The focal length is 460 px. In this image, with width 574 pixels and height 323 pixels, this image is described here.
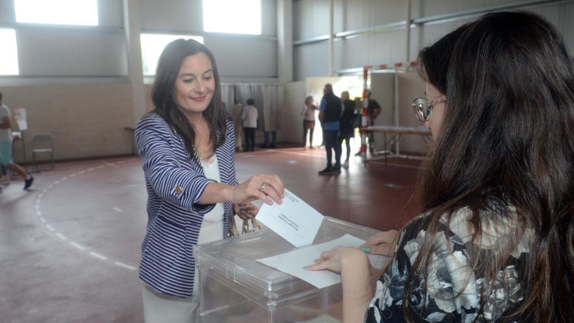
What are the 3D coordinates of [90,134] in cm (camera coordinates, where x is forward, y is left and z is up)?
(1179, 507, 69)

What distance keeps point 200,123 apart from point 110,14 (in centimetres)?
1181

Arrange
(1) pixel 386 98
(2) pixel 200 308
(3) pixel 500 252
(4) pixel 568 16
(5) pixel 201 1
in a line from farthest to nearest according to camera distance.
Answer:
(5) pixel 201 1 → (1) pixel 386 98 → (4) pixel 568 16 → (2) pixel 200 308 → (3) pixel 500 252

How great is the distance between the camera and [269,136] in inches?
578

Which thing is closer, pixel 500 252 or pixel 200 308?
pixel 500 252

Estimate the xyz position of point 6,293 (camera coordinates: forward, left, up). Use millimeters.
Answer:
(3365, 2060, -969)

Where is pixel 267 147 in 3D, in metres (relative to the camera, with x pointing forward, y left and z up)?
(13.73, 0.58, 0.41)

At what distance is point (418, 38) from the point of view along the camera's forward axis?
11.3 meters

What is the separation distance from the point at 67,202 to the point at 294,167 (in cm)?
436

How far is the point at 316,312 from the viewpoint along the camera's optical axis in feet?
3.50

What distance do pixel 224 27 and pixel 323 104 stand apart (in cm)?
706

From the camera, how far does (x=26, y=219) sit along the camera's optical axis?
5.55m

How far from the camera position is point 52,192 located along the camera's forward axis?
729 cm

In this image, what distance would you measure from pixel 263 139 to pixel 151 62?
412 centimetres

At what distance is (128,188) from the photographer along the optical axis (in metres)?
7.42

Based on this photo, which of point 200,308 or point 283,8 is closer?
point 200,308

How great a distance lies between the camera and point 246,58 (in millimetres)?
14422

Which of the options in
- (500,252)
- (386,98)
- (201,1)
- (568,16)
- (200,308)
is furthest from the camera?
(201,1)

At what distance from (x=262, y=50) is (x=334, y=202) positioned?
9.76 m

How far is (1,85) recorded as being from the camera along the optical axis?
35.0 ft

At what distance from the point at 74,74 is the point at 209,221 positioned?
11627 mm

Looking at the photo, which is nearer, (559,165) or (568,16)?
(559,165)

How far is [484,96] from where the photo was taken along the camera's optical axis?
712 mm
